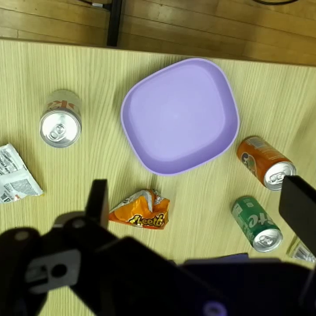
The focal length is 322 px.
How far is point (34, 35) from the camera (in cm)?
114.9
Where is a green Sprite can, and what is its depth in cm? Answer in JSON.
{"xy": [256, 223], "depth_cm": 56.9}
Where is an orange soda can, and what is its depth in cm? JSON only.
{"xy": [261, 158], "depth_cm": 51.6}
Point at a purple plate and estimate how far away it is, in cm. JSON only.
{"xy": [180, 116], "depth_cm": 54.6}
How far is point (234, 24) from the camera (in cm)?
125.7
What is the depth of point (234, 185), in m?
0.62
